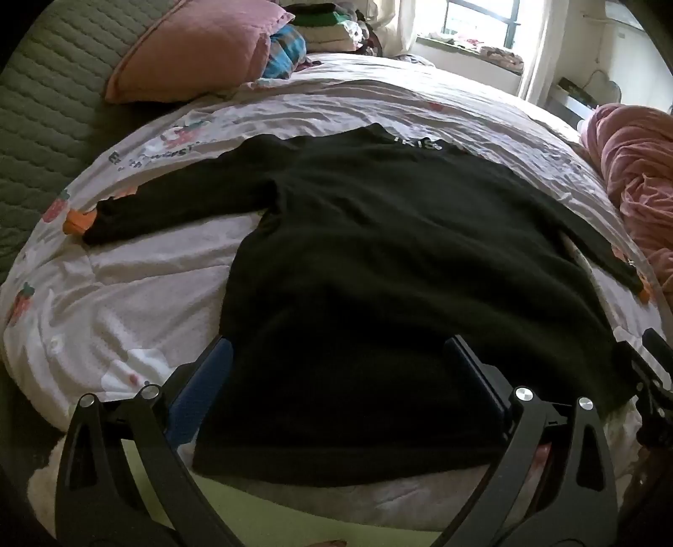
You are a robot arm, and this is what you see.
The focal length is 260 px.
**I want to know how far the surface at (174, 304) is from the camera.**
18.9 centimeters.

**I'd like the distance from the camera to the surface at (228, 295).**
18.6 centimeters.

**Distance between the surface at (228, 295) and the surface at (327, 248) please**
9.3 centimeters.

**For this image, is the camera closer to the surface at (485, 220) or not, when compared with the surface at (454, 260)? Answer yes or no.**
No.

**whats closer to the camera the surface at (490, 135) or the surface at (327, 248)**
The surface at (327, 248).

